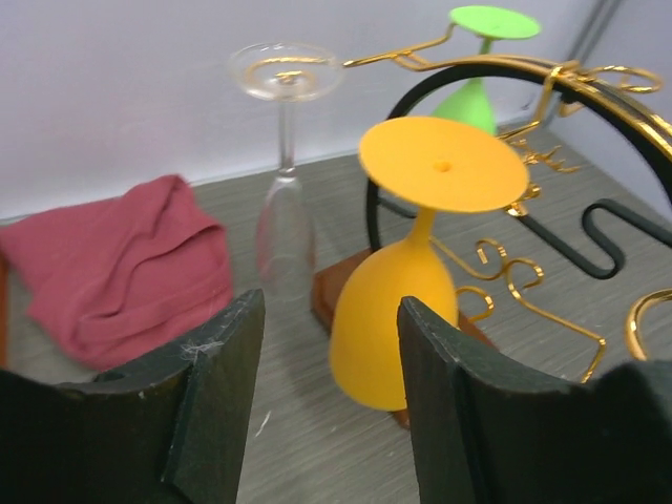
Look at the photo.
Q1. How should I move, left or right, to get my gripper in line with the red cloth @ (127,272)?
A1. I'm going with left.

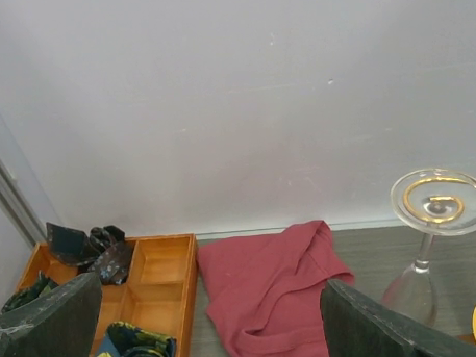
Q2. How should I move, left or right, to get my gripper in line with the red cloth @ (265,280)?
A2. I'm going with right.

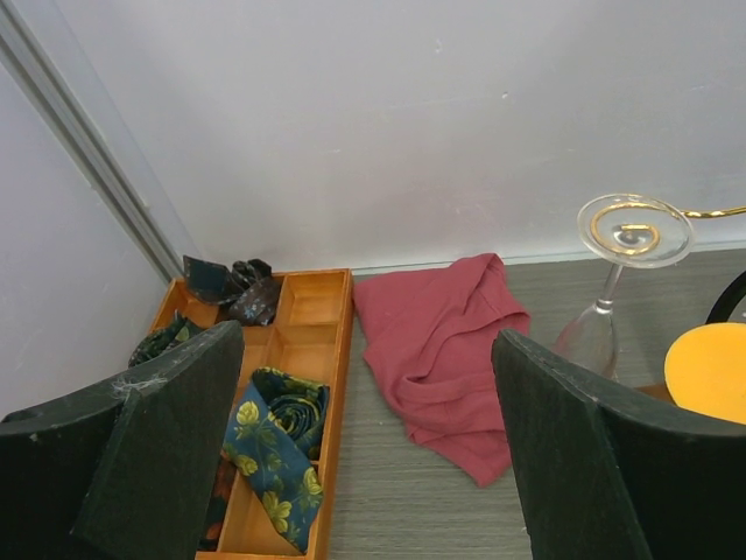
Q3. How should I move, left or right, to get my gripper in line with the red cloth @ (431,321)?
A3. I'm going with right.

